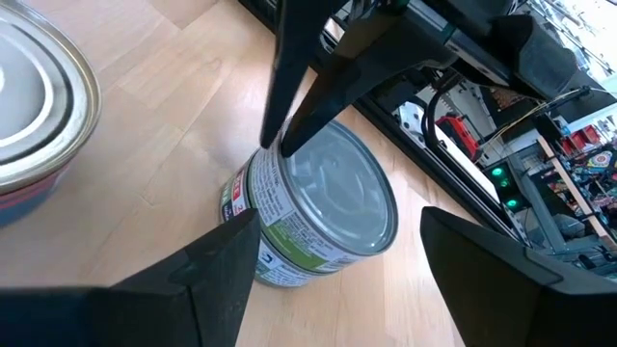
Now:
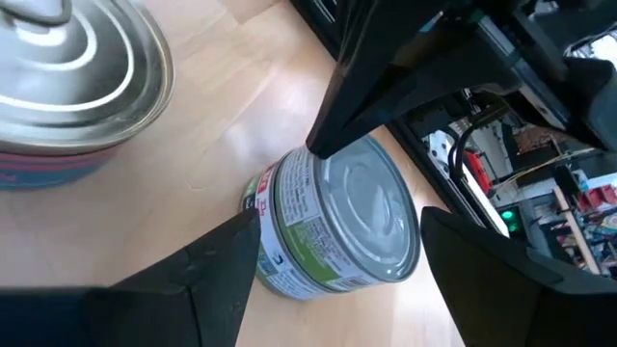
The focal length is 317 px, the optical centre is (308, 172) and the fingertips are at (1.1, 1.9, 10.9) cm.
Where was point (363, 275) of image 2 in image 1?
[347, 255]
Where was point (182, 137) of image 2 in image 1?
[132, 155]
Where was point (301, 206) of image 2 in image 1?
[276, 206]
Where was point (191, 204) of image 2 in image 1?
[152, 222]
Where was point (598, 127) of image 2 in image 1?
[530, 79]
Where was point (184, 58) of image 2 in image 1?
[123, 74]
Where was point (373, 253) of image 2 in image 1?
[353, 233]
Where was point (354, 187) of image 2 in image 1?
[325, 176]
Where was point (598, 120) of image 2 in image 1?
[529, 71]
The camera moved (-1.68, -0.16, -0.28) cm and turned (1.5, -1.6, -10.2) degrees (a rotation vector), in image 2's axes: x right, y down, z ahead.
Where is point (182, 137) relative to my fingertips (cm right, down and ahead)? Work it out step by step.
Match in image 1: (132, 155)
Lens distortion: small
With the camera's turn undone = (132, 155) rotated by (-1.5, 1.6, 10.2) degrees = (149, 134)
Disparity in x = 149 − 182 = -33 px
Pixels from centre = 149 − 308 = -159 px
Depth = (focal length × move right − pixels from centre × move ahead) ÷ disparity = (317 × (-1.68) − (-159) × (-0.28)) ÷ (-33) = (-532.56 − 44.52) ÷ (-33) = -577.08 ÷ (-33) = 17.5 cm
Right of the camera = (x − centre x) × depth ÷ focal length = (182 − 308) × 17.5 ÷ 317 = -7.0 cm
Down from the camera = (y − centre y) × depth ÷ focal length = (137 − 172) × 17.5 ÷ 317 = -1.9 cm
Offset = (right, down, depth) − fingertips = (-7.0, -1.9, 17.5) − (1.1, 1.9, 10.9) = (-8.1, -3.8, 6.6) cm
If I closed now, would that point be between the fingertips? no
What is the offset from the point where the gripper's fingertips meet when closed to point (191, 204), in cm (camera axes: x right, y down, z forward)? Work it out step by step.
Match in image 1: (152, 222)
Lens distortion: small
With the camera's turn undone = (152, 222) rotated by (-1.5, 1.6, 10.2) degrees = (155, 202)
Disparity in x = 155 − 191 = -36 px
Pixels from centre = 155 − 308 = -153 px
Depth = (focal length × move right − pixels from centre × move ahead) ÷ disparity = (317 × (-1.68) − (-153) × (-0.28)) ÷ (-36) = (-532.56 − 42.84) ÷ (-36) = -575.4 ÷ (-36) = 16.0 cm
Right of the camera = (x − centre x) × depth ÷ focal length = (191 − 308) × 16.0 ÷ 317 = -5.9 cm
Down from the camera = (y − centre y) × depth ÷ focal length = (204 − 172) × 16.0 ÷ 317 = 1.6 cm
Offset = (right, down, depth) − fingertips = (-5.9, 1.6, 16.0) − (1.1, 1.9, 10.9) = (-7.0, -0.3, 5.1) cm
If I closed now, would that point be between the fingertips? no
